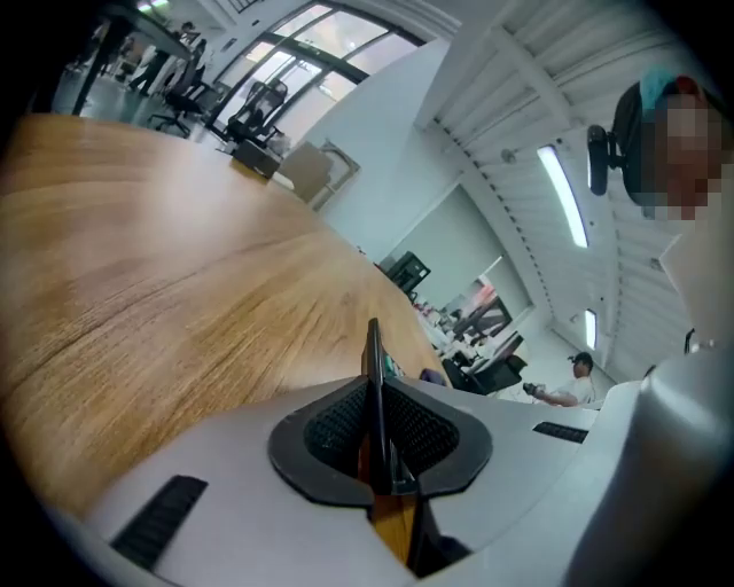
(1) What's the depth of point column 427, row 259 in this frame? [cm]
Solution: 305.3 cm.
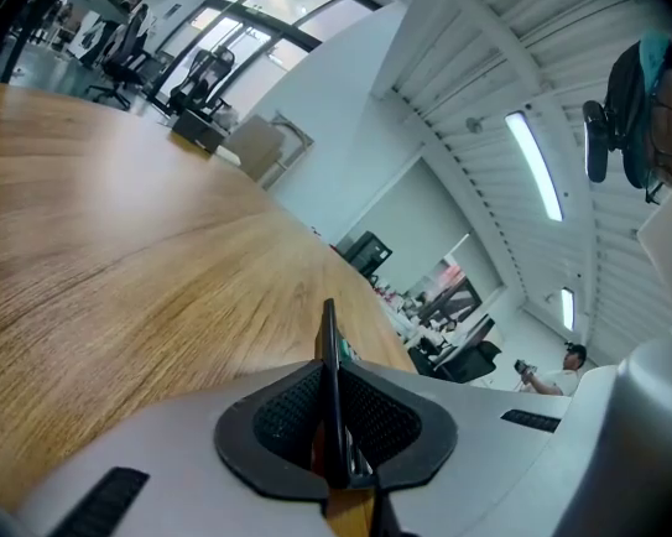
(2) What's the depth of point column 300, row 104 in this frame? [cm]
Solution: 215.7 cm.
